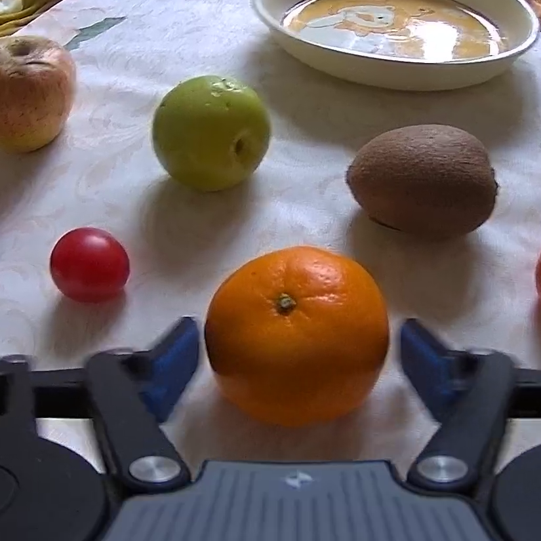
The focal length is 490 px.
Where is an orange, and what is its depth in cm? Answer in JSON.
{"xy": [298, 322], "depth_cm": 13.2}
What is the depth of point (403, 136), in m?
0.20
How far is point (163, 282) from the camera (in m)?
0.19
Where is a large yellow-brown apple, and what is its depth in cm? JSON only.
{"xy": [18, 88], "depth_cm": 21.9}
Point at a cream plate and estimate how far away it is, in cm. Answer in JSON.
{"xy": [379, 20], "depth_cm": 33.9}
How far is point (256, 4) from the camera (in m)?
0.30
